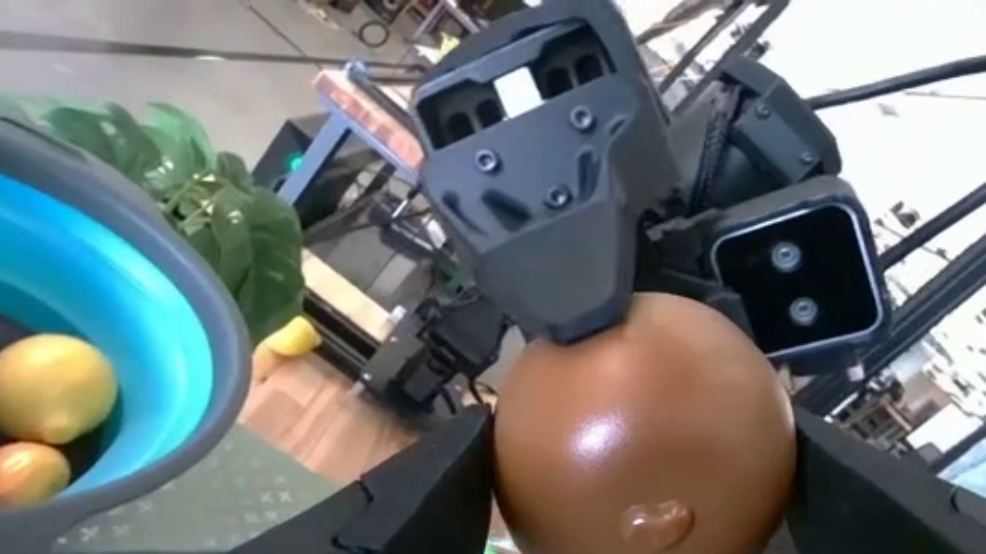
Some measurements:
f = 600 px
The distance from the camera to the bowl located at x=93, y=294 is 28cm.
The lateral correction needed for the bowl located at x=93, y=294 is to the left.
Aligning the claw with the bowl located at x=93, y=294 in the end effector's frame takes 24cm to the left and 2cm down.
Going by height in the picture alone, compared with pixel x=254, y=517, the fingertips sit higher.
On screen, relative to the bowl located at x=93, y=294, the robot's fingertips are lower.
